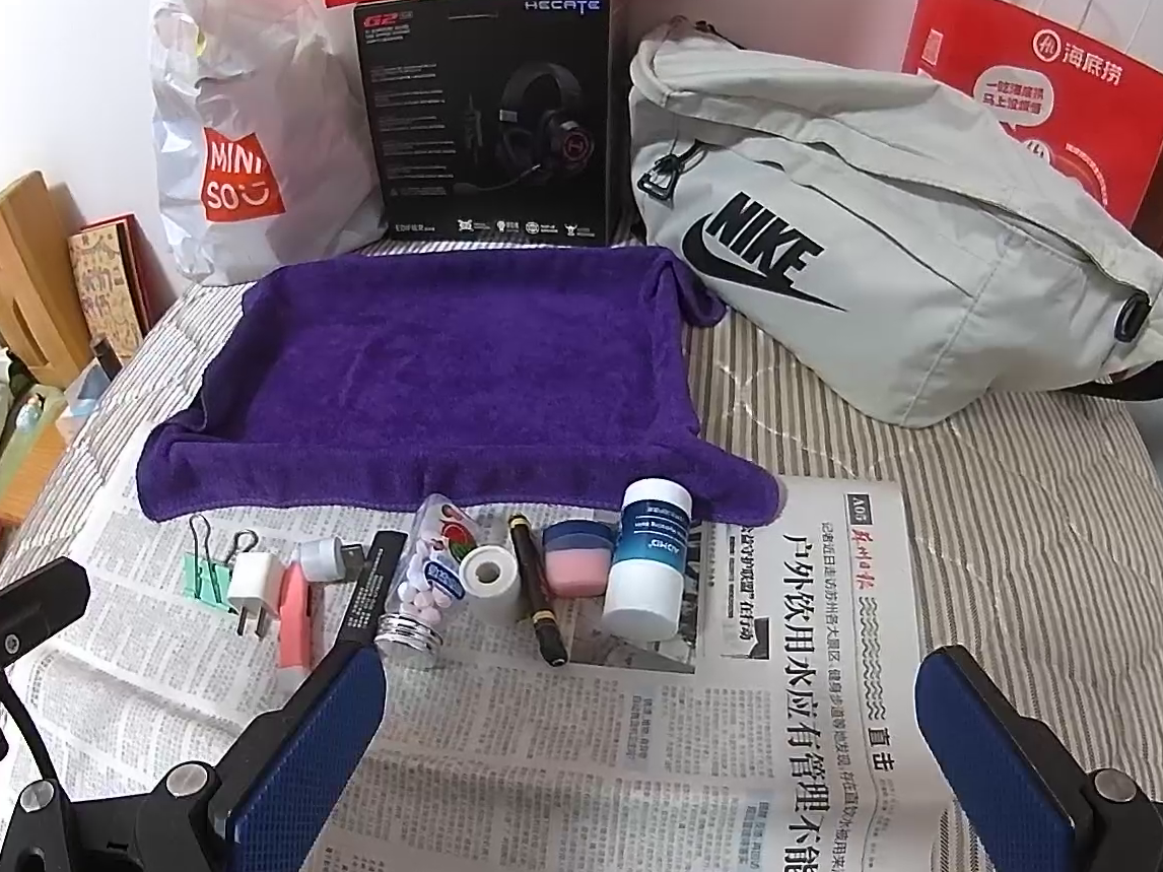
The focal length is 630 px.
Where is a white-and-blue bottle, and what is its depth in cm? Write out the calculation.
Position in the image: (652, 559)
Edges: (636, 644), (662, 479)
Size in the image = √((662 − 636)² + (644 − 479)²) = 167 px
Real size ≈ 8.4 cm
Distance = focal length × real size / size in the image = 630 × 8.4 / 167 = 31.7 cm
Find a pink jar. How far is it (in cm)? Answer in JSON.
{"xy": [574, 556], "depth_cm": 30.8}
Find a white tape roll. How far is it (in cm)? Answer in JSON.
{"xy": [489, 576], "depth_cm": 29.5}
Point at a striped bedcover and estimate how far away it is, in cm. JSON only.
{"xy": [1064, 590], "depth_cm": 31.9}
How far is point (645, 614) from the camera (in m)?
0.280
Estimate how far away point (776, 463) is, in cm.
37.6
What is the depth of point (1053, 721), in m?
0.265
